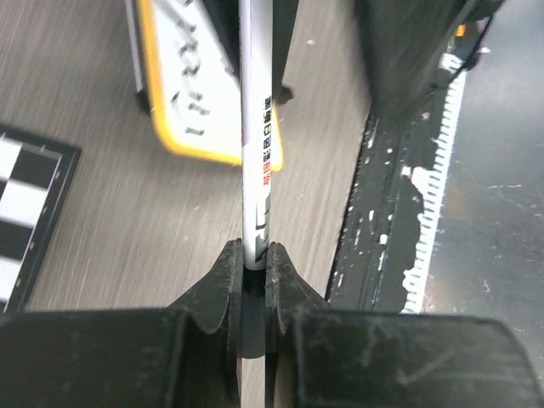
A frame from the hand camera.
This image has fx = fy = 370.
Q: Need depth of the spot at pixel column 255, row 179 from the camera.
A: Close to 5.1 in.
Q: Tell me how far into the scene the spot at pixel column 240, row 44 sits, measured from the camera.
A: It's roughly 4.6 in from the lens.
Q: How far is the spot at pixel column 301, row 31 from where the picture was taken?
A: About 18.1 in.
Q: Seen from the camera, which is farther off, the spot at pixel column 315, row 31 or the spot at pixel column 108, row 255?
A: Looks like the spot at pixel column 315, row 31.
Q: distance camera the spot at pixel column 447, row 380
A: Estimated at 1.2 in.
